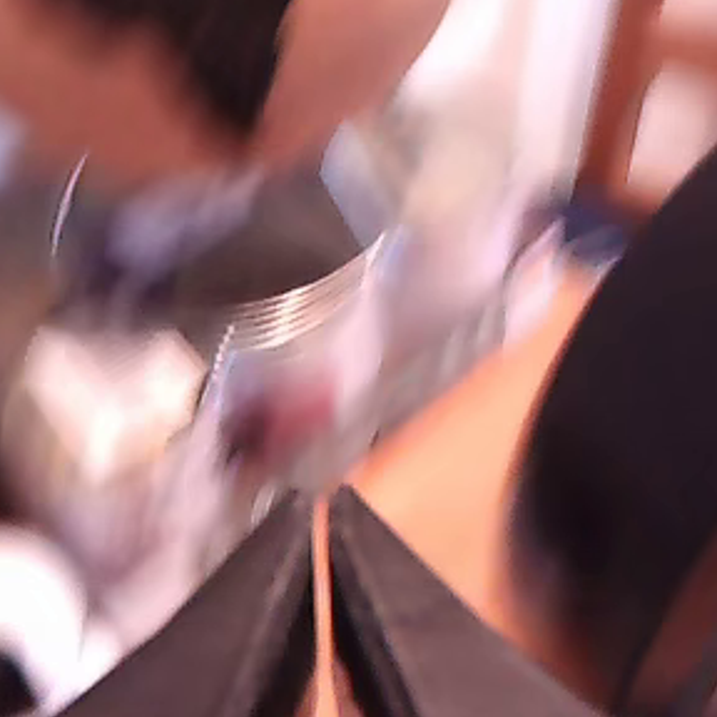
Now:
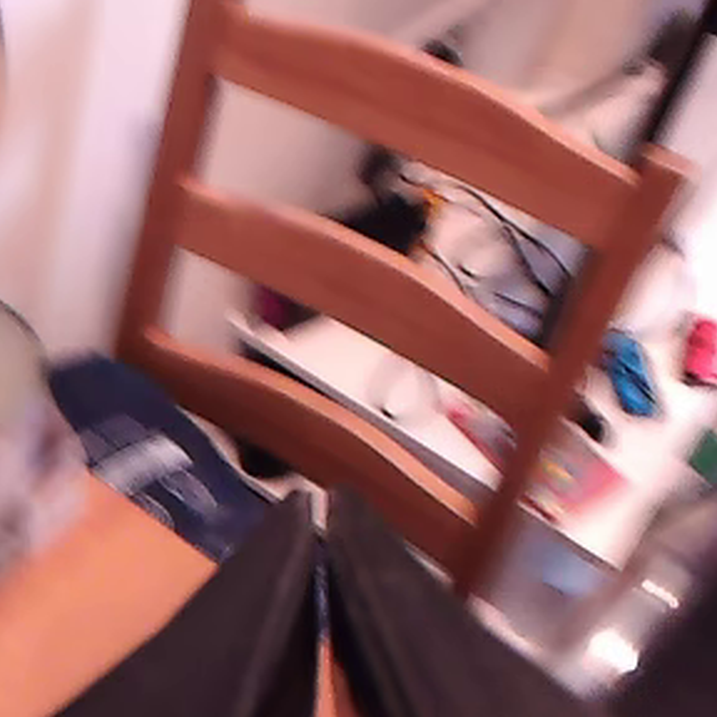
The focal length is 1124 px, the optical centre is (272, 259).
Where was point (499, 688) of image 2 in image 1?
on the gripper
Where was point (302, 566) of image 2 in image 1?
on the gripper
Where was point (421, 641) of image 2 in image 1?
on the gripper
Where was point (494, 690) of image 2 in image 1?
on the gripper
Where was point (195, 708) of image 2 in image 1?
on the gripper
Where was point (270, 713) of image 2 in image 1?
on the gripper
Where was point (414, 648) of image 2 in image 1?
on the gripper
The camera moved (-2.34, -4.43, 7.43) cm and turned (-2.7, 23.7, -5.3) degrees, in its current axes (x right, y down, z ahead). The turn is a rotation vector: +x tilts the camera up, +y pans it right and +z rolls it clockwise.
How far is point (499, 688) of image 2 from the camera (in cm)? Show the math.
In image 1: it moves with the camera, so can't triangulate
Estimated depth ≈ 8.6 cm
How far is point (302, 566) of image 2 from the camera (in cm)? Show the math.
In image 1: it moves with the camera, so can't triangulate
Estimated depth ≈ 11.0 cm
